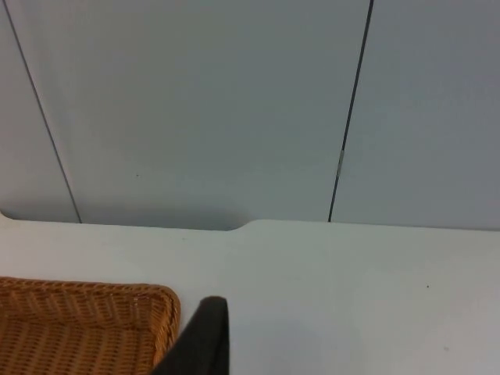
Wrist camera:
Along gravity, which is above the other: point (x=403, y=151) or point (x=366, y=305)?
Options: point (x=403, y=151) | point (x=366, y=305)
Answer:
point (x=403, y=151)
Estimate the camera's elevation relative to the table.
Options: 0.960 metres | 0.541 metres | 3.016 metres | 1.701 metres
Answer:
0.541 metres
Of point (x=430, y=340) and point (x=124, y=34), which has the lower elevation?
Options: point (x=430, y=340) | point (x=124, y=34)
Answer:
point (x=430, y=340)
